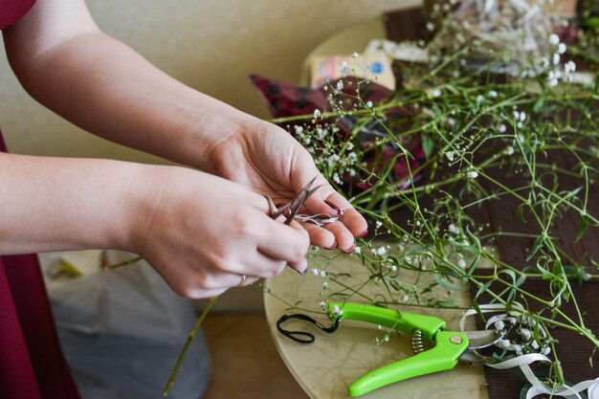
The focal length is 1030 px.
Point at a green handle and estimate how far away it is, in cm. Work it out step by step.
Position in the image: (415, 364)
Opposite edges: (349, 392), (467, 342)
Size in pixels = √((467 − 349)² + (392 − 342)²) = 128 px
Real size ≈ 13.4 cm
Distance = focal length × real size / size in pixels = 1030 × 13.4 / 128 = 107.8 cm
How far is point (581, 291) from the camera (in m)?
1.20
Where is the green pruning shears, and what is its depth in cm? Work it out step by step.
Position in the image: (418, 335)
Opposite edges: (336, 323), (497, 341)
Size in pixels = √((497 − 336)² + (341 − 323)²) = 162 px
Real size ≈ 17.3 cm
Distance = focal length × real size / size in pixels = 1030 × 17.3 / 162 = 110.0 cm
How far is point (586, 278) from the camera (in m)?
1.20
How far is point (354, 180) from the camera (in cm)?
129.1
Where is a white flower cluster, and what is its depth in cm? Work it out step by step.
Position in the image: (522, 336)
Opposite edges: (494, 322), (550, 351)
Size in pixels = √((550 − 494)² + (351 − 322)²) = 63 px
Real size ≈ 6.8 cm
Distance = focal length × real size / size in pixels = 1030 × 6.8 / 63 = 111.2 cm
